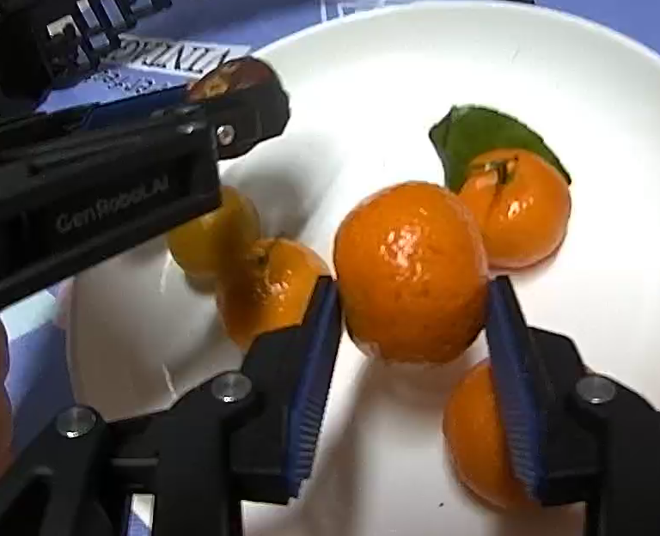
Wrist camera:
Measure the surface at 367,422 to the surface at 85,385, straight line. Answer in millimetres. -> The 3D distance between the surface at 367,422 and the surface at 85,385 comes to 97 mm.
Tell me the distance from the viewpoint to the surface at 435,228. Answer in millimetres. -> The depth of the surface at 435,228 is 108 mm.
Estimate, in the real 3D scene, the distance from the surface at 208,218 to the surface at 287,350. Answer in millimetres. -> The actual distance between the surface at 208,218 and the surface at 287,350 is close to 104 mm.
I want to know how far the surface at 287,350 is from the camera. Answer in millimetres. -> The distance between the lens and the surface at 287,350 is 97 mm.
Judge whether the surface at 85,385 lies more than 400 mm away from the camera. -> no
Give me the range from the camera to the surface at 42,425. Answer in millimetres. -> From where the picture was taken, the surface at 42,425 is about 208 mm away.
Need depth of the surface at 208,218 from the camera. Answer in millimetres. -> The surface at 208,218 appears at a camera distance of 189 mm.
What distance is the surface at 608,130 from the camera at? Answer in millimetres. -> The range from the camera to the surface at 608,130 is 186 mm.
